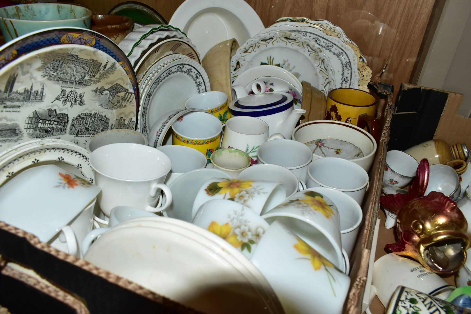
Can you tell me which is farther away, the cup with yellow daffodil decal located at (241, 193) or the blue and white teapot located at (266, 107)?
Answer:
It would be the blue and white teapot.
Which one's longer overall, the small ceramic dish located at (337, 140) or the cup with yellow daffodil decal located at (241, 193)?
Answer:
Looks like the small ceramic dish.
